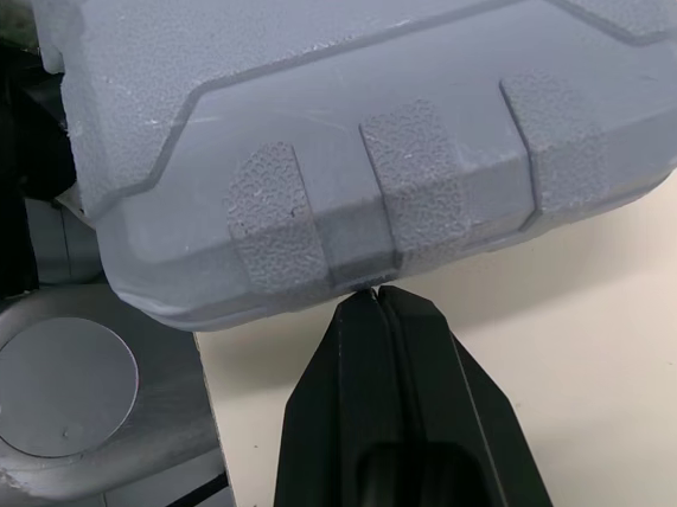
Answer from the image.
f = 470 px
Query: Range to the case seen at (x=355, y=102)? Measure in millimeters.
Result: 73 mm
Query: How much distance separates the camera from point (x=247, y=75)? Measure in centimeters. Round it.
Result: 7 cm
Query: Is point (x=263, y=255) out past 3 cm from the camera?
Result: yes
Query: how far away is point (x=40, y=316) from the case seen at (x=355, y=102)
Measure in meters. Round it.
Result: 0.21 m
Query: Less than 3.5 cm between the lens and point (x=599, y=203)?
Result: no
